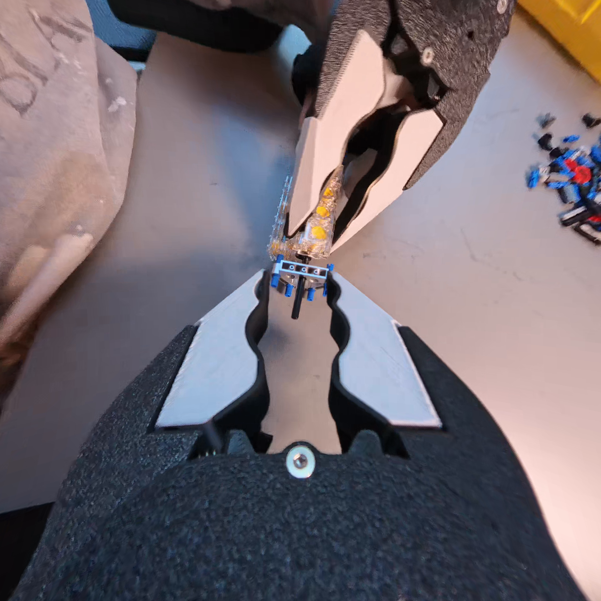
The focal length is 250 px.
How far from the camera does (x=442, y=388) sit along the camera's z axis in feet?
0.235

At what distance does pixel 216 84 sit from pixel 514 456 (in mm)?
325

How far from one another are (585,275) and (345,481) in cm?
27.9

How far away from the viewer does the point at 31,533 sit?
0.424 feet

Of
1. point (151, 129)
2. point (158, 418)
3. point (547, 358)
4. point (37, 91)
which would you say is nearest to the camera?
point (158, 418)

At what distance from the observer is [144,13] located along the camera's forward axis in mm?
242

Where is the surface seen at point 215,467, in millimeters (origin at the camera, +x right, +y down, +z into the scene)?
(-17, 34, 51)

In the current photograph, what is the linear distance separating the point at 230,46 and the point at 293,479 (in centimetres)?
35.0

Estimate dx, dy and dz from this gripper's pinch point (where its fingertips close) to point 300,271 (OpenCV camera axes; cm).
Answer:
(0.0, -0.4, 0.6)

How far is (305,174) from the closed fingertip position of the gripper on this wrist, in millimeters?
58

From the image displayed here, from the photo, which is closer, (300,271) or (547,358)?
(300,271)

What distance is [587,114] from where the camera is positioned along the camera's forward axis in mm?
246

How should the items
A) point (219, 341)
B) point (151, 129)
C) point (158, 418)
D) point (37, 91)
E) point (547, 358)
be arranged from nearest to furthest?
point (158, 418) < point (219, 341) < point (37, 91) < point (547, 358) < point (151, 129)

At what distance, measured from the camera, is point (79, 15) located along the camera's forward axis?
0.530ft

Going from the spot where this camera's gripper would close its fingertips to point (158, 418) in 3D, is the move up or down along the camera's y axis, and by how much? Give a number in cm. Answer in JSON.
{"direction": "down", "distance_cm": 4.4}

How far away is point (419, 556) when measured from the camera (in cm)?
4.0

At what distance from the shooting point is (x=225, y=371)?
76mm

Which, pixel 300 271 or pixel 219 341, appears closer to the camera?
pixel 219 341

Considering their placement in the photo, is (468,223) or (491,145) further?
(491,145)

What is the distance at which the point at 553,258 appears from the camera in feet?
0.683

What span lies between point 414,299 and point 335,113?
0.134m

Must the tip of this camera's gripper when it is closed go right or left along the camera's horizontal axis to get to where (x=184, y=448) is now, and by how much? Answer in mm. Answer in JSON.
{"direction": "left", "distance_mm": 26}

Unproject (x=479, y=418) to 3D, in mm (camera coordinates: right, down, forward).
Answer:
(46, 30, 64)

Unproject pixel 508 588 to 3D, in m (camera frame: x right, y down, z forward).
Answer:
(0.031, 0.043, 0.038)

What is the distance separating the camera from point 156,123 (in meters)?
0.221

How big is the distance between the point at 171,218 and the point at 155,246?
0.086ft

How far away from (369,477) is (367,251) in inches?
6.80
